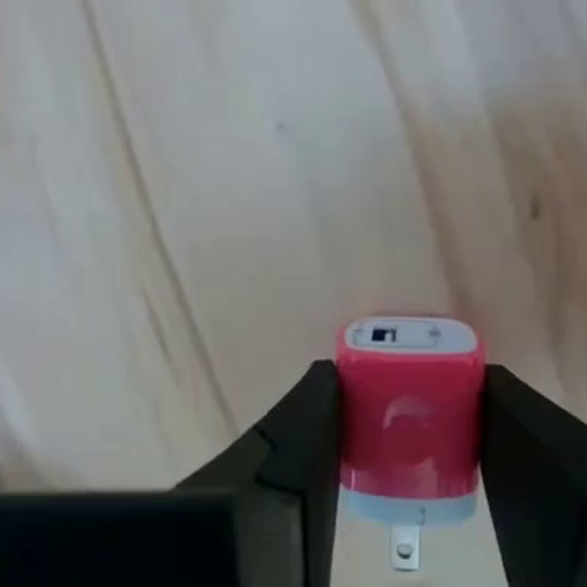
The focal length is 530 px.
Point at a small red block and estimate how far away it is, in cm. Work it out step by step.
Pixel: (406, 406)
Endpoints: (410, 317), (410, 524)
Size in pixels = 524 − 317 = 207 px
Actual size ≈ 3.9 cm
Distance from the camera = focal length × actual size / size in pixels = 530 × 3.9 / 207 = 10.0 cm
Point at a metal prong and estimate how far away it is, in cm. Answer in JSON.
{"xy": [405, 547], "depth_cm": 10.6}
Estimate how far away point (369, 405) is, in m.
0.10
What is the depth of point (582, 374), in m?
0.12
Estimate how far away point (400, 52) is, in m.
0.11
